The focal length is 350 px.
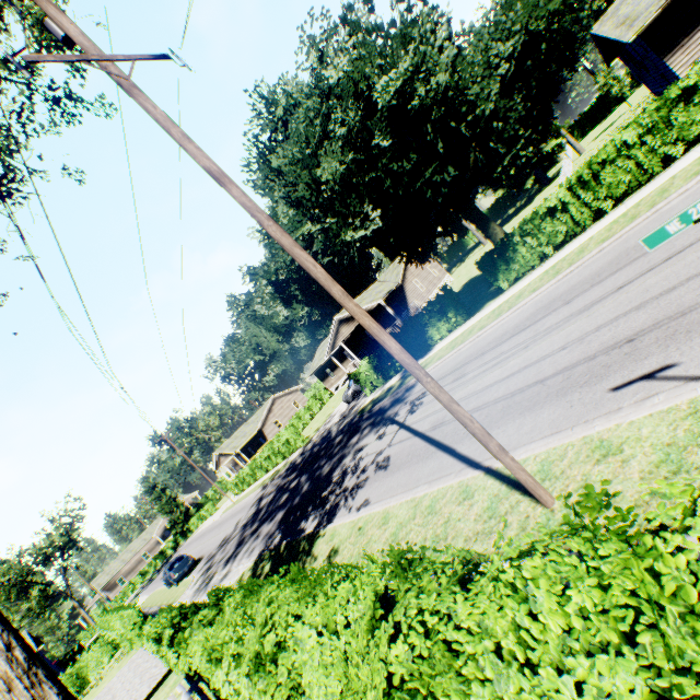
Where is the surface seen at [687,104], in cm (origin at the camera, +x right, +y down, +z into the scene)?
(1131, -823, 1173)

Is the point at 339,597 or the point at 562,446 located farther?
the point at 562,446

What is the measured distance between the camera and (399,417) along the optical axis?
49.5ft

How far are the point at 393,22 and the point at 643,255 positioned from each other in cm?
1228

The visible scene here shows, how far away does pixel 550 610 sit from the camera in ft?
6.41

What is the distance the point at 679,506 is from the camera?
181 cm

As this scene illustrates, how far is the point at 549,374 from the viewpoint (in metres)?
8.07

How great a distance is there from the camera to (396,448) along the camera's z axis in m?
12.3

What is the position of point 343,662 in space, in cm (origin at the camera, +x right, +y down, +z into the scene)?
(-5, 245, 275)

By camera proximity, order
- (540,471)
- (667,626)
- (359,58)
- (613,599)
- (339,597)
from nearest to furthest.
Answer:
(667,626), (613,599), (339,597), (540,471), (359,58)

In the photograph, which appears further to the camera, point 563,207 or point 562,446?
point 563,207

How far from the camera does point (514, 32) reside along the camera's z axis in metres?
12.9

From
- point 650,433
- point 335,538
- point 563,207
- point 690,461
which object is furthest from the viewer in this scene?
point 563,207

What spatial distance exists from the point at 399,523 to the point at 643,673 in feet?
23.3

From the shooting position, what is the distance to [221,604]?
22.8 ft

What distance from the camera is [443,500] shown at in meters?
7.29

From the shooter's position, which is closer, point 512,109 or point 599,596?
point 599,596

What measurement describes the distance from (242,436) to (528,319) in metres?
49.2

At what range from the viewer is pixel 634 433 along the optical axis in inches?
191

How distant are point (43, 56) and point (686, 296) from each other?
10.5 m

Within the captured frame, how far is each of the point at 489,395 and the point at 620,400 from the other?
13.4 ft

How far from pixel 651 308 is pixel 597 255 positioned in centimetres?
561

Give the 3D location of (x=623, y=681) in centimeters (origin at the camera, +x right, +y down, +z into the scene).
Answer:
(116, 141, 148)
